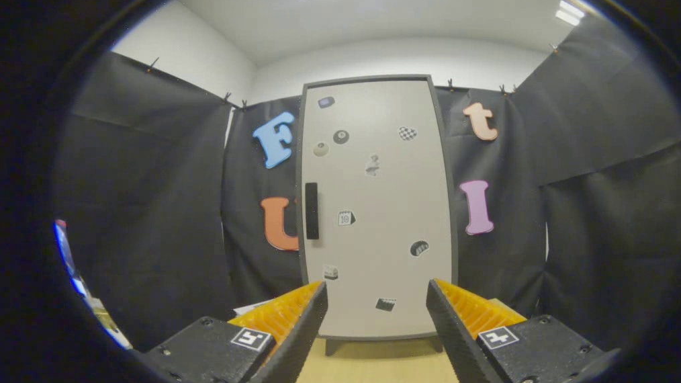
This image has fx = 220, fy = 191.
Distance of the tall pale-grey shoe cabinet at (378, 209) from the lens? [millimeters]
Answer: 491 mm
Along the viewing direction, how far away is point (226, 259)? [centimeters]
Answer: 112.4 cm
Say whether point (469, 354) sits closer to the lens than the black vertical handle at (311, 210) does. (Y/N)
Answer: Y
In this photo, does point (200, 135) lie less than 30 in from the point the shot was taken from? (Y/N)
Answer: N
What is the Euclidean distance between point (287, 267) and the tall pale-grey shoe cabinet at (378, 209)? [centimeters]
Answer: 76.7 cm
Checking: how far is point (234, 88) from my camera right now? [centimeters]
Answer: 173.3 cm
